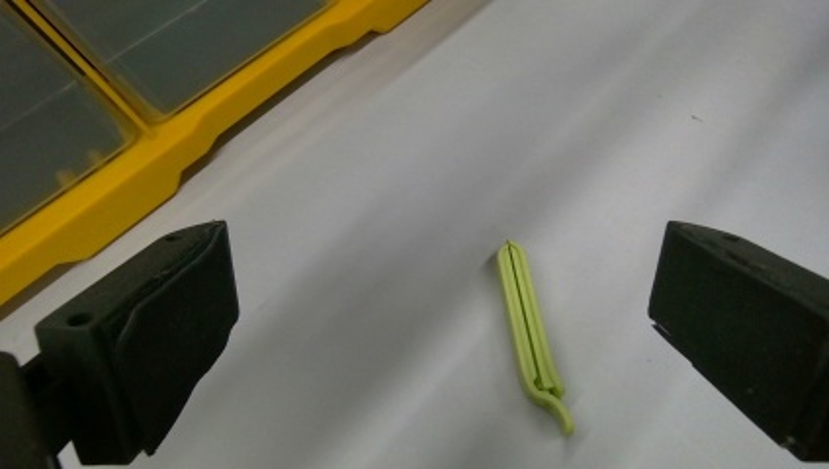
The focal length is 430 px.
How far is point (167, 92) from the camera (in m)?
0.187
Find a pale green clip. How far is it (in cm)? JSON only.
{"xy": [542, 383], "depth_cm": 14.1}
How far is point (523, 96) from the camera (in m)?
0.207
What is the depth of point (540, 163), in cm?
18.7
